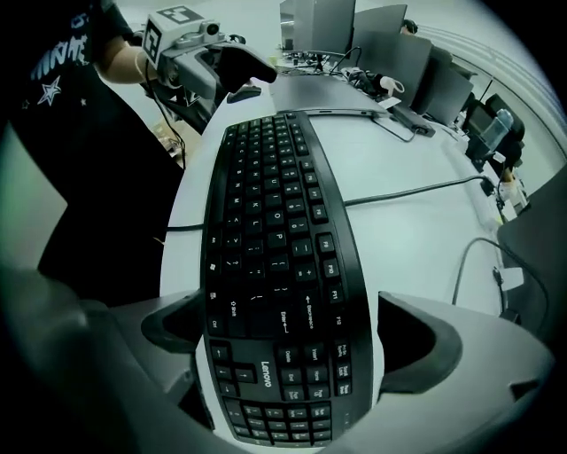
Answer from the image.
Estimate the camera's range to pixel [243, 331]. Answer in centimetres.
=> 9.4 centimeters.
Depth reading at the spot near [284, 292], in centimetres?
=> 10.1 centimeters.
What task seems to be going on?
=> A gripper seems to be picking up or moving a keyboard at a desk.
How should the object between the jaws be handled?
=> Grip its edges gently, minding the cable.
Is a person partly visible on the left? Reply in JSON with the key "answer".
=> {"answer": "yes"}
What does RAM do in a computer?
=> RAM temporarily holds the data and programs the computer is currently using.
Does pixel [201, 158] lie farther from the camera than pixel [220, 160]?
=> Yes.
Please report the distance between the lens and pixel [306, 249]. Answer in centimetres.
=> 10.9 centimeters.
